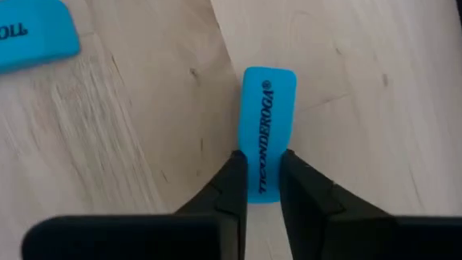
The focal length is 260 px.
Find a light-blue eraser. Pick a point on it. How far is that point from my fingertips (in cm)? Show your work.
Where the fingertips would meet: pixel (262, 161), depth: about 10.9 cm
Light-blue eraser: pixel (268, 123), depth: about 9.7 cm
Ahead = object depth - fingertip depth = 9.7 - 10.9 = -1.2 cm
Right of the fingertips: about 0.1 cm
Down from the fingertips: about -1.6 cm
Distance = sqrt(ahead^2 + right^2 + down^2) = sqrt((-1.2)^2 + 0.1^2 + (-1.6)^2) = 2.0 cm
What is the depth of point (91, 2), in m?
0.094
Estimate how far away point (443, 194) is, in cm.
13.3
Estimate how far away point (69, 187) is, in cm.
10.2
